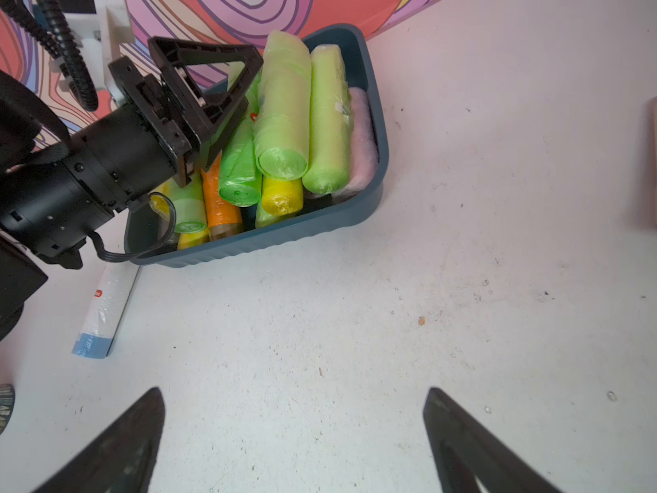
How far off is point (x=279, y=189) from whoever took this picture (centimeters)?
27.8 centimeters
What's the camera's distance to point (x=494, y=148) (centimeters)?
31.2 centimeters
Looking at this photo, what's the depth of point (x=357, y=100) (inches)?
12.9 inches
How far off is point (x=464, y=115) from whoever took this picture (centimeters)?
33.6 centimeters
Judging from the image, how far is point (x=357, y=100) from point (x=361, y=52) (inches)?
1.7 inches
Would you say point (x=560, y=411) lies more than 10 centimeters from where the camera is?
yes
